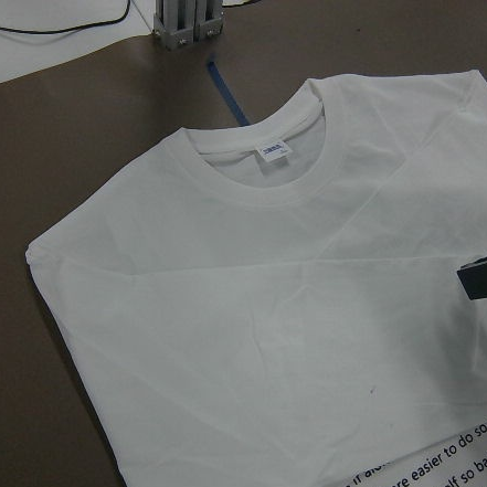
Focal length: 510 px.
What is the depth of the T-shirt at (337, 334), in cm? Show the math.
Actual size ≈ 33.8 cm
Opposite edges: (244, 127), (393, 459)
Size in pixels = √((393 - 244)² + (459 - 127)²) = 364 px
Distance from the camera = focal length · actual size / size in pixels = 510 · 33.8 / 364 = 47.4 cm
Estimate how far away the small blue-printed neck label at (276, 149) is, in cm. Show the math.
Actual size ≈ 3.0 cm
Opposite edges: (260, 156), (287, 145)
Size in pixels = √((287 - 260)² + (156 - 145)²) = 29 px
Distance from the camera = focal length · actual size / size in pixels = 510 · 3.0 / 29 = 52.8 cm
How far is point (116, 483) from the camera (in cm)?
38.9
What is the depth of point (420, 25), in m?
0.608
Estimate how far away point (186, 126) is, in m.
0.510
